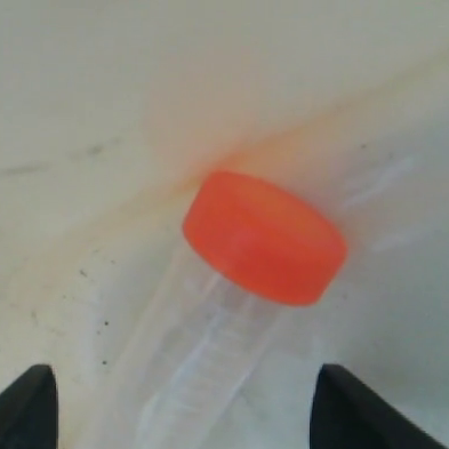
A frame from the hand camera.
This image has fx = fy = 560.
the orange-red cap @ (x=266, y=237) offset from fingertips: right 0.7 inches, then up 1.4 inches, then forward 0.1 inches
